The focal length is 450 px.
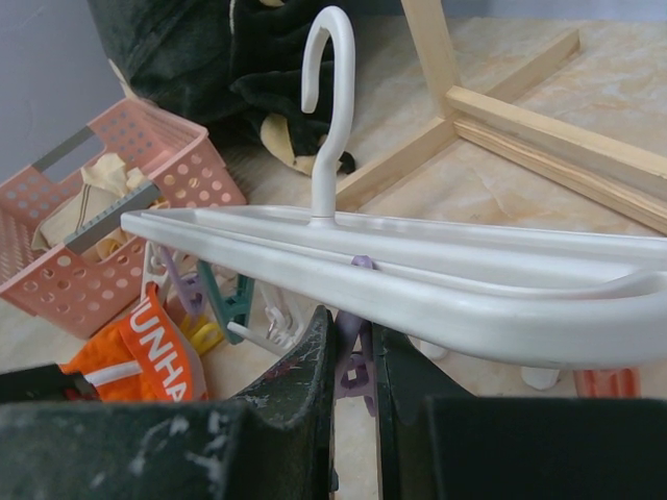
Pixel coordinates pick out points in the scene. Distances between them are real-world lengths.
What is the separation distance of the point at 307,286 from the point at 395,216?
228 millimetres

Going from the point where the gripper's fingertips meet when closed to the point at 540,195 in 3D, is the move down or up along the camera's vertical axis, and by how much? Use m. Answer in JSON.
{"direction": "up", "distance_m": 0.059}

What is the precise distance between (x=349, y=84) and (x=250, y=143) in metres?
0.342

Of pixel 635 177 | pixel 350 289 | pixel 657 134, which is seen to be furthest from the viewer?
pixel 657 134

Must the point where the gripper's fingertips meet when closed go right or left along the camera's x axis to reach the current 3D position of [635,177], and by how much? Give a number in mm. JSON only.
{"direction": "right", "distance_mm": 155}

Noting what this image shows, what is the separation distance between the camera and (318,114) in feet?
1.444

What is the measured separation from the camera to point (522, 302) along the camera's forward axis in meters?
0.078

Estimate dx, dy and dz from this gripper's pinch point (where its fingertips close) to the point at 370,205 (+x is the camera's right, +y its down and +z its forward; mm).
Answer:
(21, -58, 222)

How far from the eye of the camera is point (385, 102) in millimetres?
483

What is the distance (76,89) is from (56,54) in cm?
4.6

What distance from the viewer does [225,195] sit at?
43.3cm

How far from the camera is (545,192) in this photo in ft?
0.967

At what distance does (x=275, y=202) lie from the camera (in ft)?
1.432

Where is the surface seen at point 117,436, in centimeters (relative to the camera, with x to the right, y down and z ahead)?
(-1.5, 1.3, 3.3)

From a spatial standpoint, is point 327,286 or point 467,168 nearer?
point 327,286

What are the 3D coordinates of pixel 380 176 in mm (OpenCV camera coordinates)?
(40, -60, 369)

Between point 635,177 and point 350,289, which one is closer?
point 350,289

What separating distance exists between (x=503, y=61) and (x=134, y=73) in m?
0.377

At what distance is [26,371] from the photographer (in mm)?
166

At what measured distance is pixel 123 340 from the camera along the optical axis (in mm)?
310

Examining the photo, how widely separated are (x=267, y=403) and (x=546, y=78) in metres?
0.408

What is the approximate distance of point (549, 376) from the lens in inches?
8.18

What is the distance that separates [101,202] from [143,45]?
0.164 metres

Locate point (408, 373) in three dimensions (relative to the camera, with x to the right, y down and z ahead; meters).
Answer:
(0.015, 0.024, 0.088)

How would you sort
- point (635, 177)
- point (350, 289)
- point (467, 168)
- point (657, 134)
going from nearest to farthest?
point (350, 289), point (635, 177), point (657, 134), point (467, 168)

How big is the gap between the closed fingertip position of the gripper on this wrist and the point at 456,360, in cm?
11.5

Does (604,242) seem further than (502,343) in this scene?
Yes
